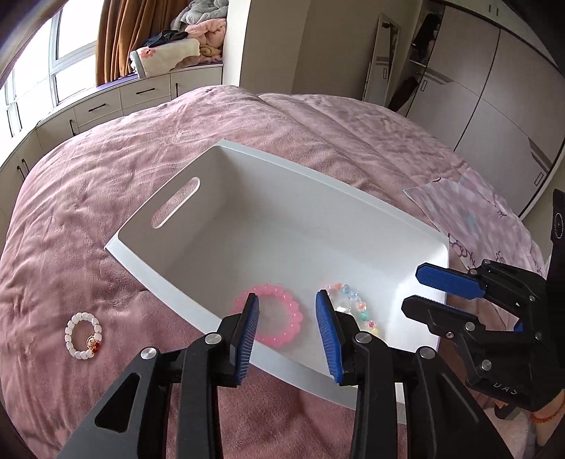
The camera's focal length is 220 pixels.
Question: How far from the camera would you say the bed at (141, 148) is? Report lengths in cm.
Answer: roughly 36.1 cm

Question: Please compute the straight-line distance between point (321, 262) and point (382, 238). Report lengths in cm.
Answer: roughly 8.5 cm

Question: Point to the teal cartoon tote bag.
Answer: no teal cartoon tote bag visible

